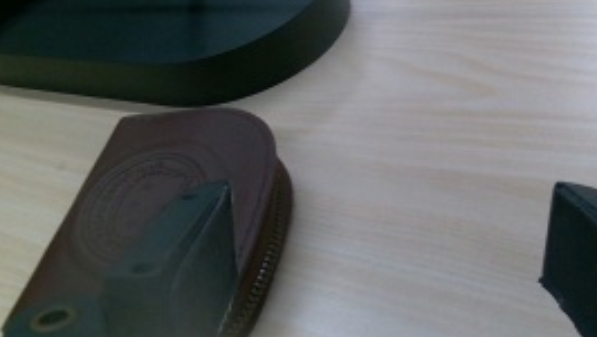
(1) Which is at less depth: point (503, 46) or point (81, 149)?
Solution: point (503, 46)
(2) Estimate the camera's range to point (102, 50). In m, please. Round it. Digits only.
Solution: 0.35
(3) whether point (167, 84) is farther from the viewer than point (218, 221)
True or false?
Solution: True.
